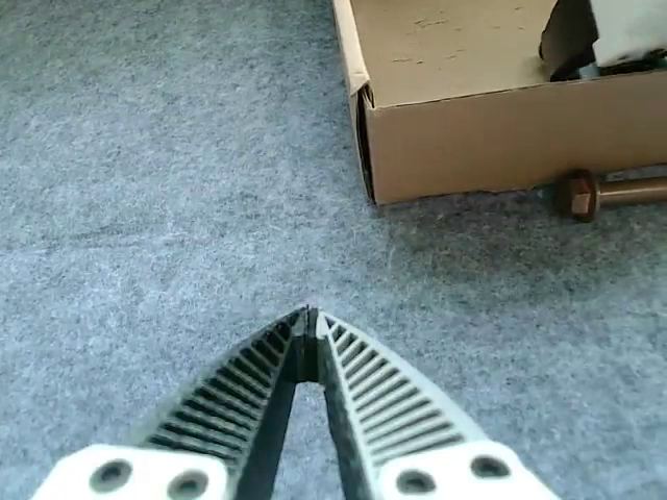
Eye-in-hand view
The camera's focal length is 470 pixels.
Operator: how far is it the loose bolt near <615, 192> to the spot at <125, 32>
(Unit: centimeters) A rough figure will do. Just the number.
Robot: 27
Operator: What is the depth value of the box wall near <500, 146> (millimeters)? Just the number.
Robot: 165
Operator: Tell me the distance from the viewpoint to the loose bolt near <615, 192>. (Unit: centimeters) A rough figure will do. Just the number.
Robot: 18
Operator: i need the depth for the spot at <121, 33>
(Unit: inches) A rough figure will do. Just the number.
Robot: 11
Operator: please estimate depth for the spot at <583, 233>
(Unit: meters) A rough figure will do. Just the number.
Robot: 0.18
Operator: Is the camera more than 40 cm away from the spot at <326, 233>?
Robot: No
